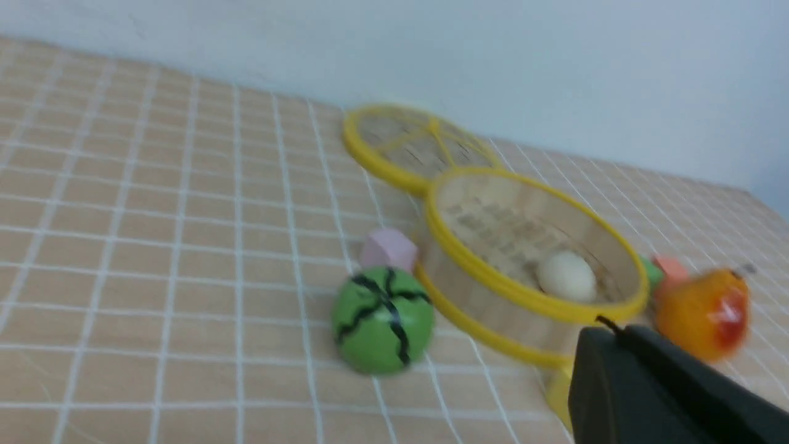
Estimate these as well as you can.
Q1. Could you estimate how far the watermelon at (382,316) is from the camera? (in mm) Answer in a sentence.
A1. Relative to the camera, the watermelon at (382,316) sits at a depth of 369mm.

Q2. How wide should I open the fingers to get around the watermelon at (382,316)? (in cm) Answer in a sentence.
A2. A gripper closing on the watermelon at (382,316) needs an opening of about 7.0cm.

